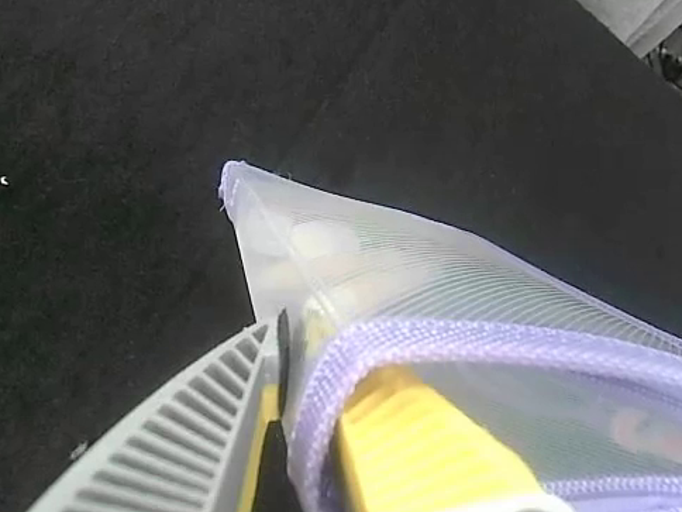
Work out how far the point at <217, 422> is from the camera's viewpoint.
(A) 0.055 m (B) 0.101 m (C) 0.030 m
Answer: (B)
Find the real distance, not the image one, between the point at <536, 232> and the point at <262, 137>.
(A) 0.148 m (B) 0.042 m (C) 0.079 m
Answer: (A)
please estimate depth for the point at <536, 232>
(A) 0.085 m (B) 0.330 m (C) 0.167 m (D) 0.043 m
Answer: (B)
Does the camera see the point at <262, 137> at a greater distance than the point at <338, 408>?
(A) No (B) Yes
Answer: (B)
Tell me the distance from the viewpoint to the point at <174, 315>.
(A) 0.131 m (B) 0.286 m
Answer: (B)
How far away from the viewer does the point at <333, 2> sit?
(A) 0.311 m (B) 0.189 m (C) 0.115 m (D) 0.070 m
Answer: (A)
